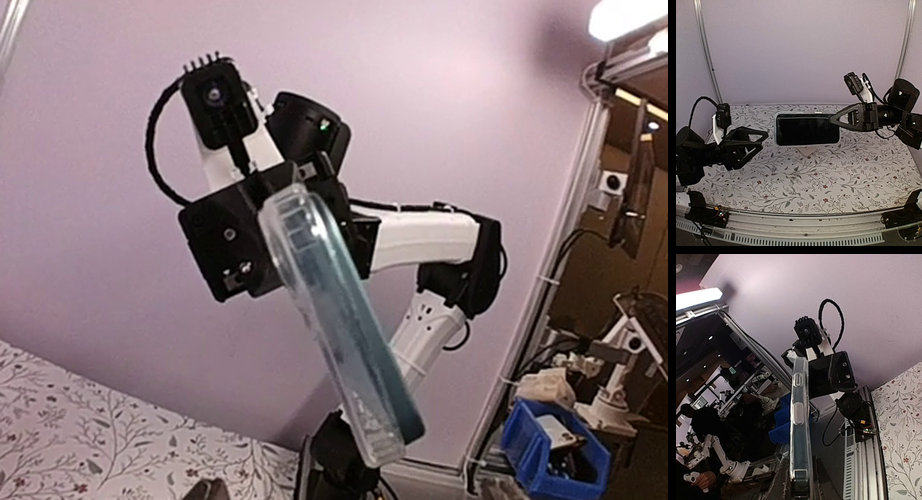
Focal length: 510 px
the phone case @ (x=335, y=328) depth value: 0.12 meters.
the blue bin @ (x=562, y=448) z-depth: 0.82 meters.
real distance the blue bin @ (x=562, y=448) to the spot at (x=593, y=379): 0.53 meters.
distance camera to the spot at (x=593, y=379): 1.26 meters.
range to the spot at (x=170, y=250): 0.80 meters.
